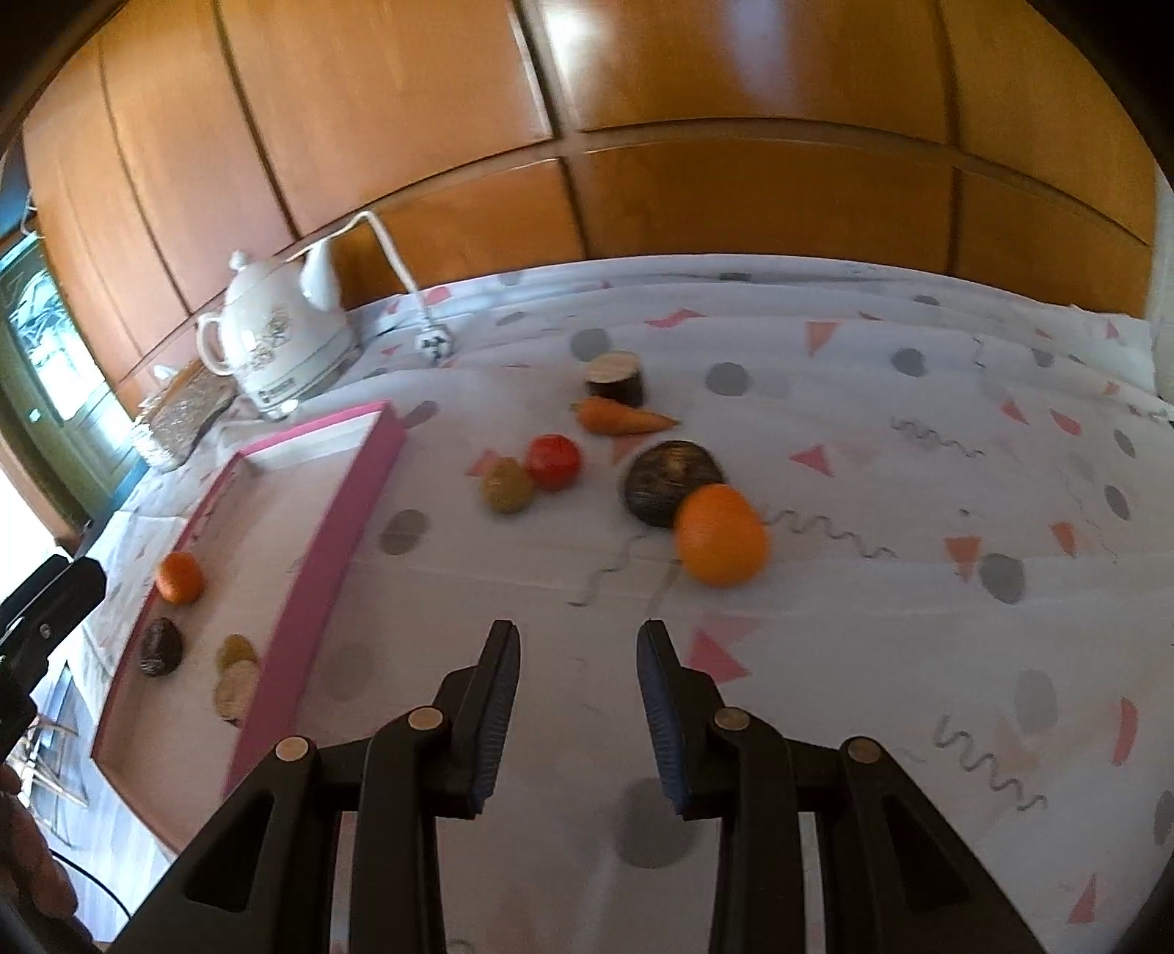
What is the depth of the white kettle near [287, 343] relative to the orange near [723, 544], as seen from the camera: farther or closer?
[A] closer
[B] farther
Answer:
B
Direction check: does moving the orange near [723, 544] to the pink-rimmed tray near [275, 531] mean going left or right in the image?
[A] right
[B] left
Answer:
B
To reach the white kettle near [287, 343], which vertical direction in the picture must the small tan ball-shaped fruit near [507, 488] travel?
[A] down
[B] up
Answer:
B
If the white kettle near [287, 343] were picked up and set down at the orange near [723, 544], which way would it have moved across the image: left or right?
[A] right
[B] left
Answer:
A
Which way, left or right, should the white kettle near [287, 343] be dragged across the image to reach the small tan ball-shaped fruit near [507, 488]?
[A] right
[B] left
Answer:
A
Is the small tan ball-shaped fruit near [507, 488] small enough across to fit between gripper fingers set to 6 centimeters?
[A] No
[B] Yes
Answer:
B
Is the orange near [723, 544] down or up from the white kettle near [287, 343] as it appears in the image?
[A] down
[B] up
Answer:
A
